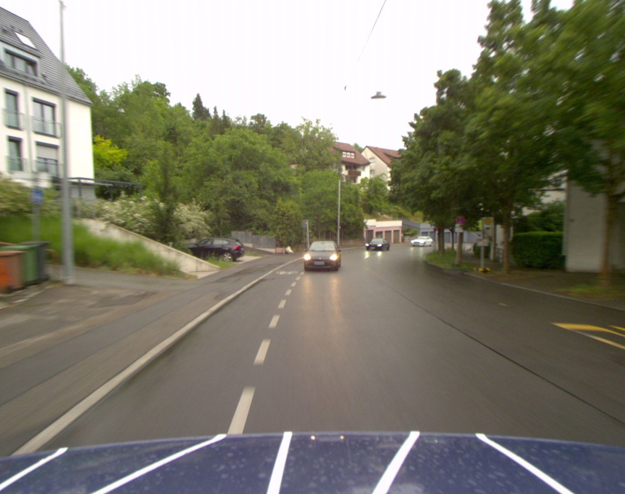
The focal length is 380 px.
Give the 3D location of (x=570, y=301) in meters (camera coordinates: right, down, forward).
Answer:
(7.21, 1.51, 11.12)

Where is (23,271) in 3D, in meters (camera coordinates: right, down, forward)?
(-6.65, 0.57, 8.17)

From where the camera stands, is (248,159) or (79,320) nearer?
(79,320)

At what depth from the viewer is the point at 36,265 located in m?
8.70

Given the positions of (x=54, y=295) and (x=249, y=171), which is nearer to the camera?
(x=54, y=295)

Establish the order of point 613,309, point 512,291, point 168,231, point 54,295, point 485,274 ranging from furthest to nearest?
point 168,231 → point 485,274 → point 512,291 → point 613,309 → point 54,295

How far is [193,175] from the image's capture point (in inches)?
1470

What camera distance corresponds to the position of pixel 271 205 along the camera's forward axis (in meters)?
38.2

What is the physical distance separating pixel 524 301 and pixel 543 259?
31.7ft

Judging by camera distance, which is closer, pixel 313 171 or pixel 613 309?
pixel 613 309

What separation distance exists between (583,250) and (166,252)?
1872 cm

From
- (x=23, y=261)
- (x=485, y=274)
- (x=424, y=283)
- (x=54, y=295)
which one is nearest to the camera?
(x=23, y=261)

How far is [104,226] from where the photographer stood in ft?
59.0

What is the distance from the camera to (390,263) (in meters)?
25.3

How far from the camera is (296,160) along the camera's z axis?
58819mm

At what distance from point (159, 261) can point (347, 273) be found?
8773 mm

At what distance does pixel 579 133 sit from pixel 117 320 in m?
12.9

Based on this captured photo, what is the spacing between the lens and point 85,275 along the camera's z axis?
415 inches

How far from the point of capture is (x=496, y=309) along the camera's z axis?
9.58 m

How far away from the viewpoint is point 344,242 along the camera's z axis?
50838 millimetres

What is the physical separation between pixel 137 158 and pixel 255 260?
3824 cm

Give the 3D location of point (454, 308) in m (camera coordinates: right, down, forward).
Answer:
(3.40, 1.48, 9.41)

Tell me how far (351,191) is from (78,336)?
49.8 m
